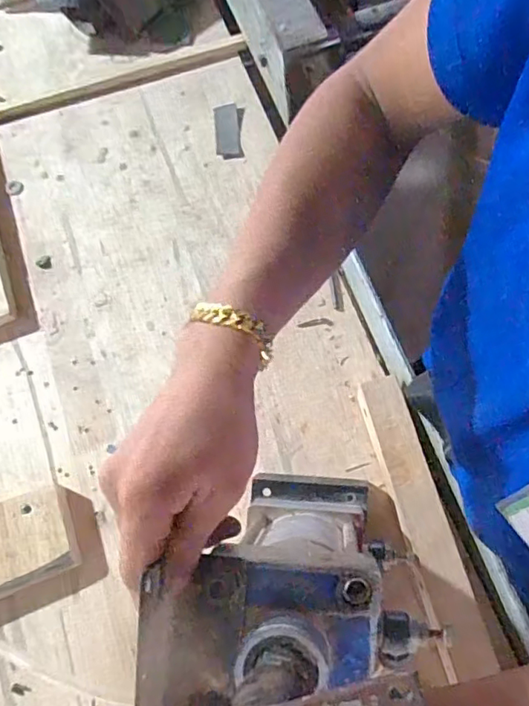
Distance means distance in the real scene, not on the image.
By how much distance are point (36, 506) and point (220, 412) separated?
303 millimetres

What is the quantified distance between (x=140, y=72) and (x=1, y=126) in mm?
178

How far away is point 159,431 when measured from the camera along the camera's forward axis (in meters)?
0.261

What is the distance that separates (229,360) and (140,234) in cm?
39.9

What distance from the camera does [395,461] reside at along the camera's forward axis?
1.493 ft

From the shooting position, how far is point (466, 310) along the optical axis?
0.341 m

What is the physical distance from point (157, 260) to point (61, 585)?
339mm

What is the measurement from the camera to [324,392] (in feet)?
1.736

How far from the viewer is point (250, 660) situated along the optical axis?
0.798ft

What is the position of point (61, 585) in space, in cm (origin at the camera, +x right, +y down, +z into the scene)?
(-17.3, 20.9, 47.1)

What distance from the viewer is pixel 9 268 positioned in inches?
24.23

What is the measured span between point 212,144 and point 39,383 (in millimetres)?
338

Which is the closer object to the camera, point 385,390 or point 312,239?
point 312,239

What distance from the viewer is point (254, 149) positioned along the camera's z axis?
0.664m

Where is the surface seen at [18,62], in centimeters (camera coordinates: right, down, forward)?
(-30.4, -35.5, 77.9)

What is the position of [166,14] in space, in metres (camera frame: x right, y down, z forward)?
(-0.122, -0.438, 0.811)

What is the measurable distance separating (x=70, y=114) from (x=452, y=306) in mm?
560

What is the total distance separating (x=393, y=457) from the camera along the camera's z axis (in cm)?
45.7

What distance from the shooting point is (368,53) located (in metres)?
0.343
